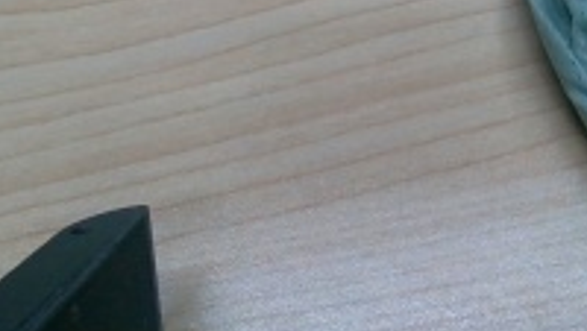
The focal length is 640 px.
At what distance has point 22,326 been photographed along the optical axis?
0.064 meters

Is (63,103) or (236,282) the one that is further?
(63,103)

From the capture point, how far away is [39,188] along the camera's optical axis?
118mm

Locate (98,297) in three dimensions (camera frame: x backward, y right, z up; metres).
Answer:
(-0.074, -0.022, -0.015)

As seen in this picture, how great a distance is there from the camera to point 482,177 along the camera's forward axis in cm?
11.1

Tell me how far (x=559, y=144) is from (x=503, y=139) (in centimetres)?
1.0

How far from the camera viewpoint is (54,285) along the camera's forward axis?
0.070 metres

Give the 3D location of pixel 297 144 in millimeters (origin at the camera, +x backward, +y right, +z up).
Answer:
(-118, 1, 4)

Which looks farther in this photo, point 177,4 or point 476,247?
point 177,4

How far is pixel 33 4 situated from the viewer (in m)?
0.142

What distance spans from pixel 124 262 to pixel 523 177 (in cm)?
6.9

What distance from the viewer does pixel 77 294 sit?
0.071 metres

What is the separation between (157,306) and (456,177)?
2.16 inches

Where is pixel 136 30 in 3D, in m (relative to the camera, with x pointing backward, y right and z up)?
(-0.135, -0.032, 0.027)

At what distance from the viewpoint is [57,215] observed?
0.115 metres

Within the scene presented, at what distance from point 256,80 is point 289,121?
1.2cm

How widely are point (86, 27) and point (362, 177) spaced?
0.067m

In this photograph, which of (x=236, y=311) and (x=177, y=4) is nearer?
(x=236, y=311)

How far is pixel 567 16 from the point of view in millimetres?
123

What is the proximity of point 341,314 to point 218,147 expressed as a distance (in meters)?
0.039

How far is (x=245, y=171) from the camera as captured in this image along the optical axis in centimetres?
11.6
